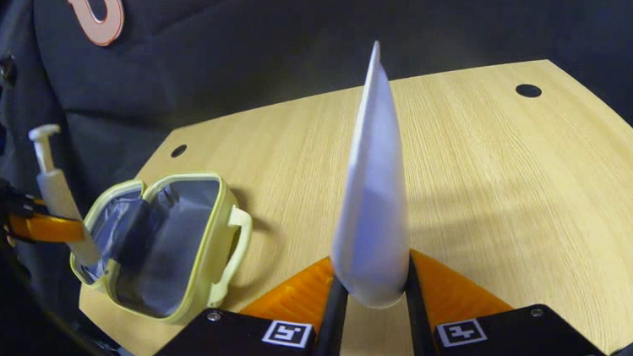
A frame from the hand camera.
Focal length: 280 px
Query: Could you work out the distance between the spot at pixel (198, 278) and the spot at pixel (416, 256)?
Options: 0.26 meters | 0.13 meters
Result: 0.26 meters
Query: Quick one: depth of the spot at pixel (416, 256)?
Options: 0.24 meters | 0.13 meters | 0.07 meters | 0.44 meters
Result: 0.13 meters
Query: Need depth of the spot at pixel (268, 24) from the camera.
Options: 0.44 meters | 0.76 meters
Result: 0.44 meters
